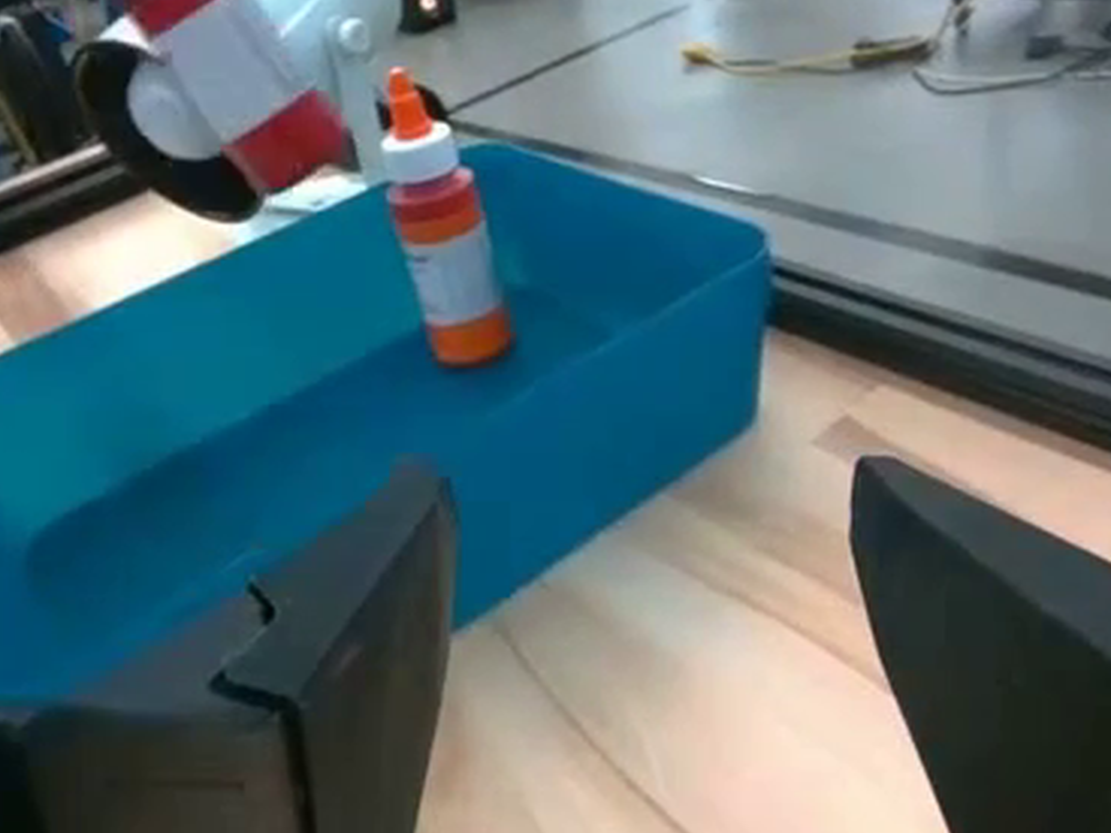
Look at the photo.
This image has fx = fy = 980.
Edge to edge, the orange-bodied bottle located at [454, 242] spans 0.035 meters.
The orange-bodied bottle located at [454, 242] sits 0.380 meters from the camera.
